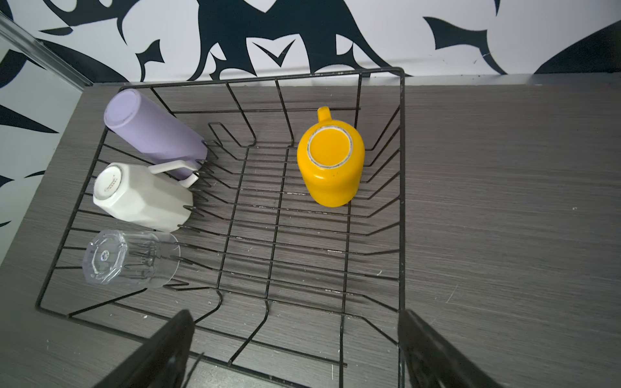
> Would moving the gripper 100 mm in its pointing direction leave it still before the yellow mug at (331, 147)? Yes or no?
Yes
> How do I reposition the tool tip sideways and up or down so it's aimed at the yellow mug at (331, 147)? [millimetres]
34 mm right and 23 mm up.
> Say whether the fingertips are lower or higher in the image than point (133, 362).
In the image, the fingertips appear higher than point (133, 362).
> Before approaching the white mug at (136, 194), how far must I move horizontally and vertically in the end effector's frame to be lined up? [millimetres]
Move the gripper 211 mm left and 36 mm down.
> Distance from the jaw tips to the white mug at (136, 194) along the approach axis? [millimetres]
Approximately 187 mm.
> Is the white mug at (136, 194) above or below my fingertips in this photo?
The white mug at (136, 194) appears above the fingertips in the photo.
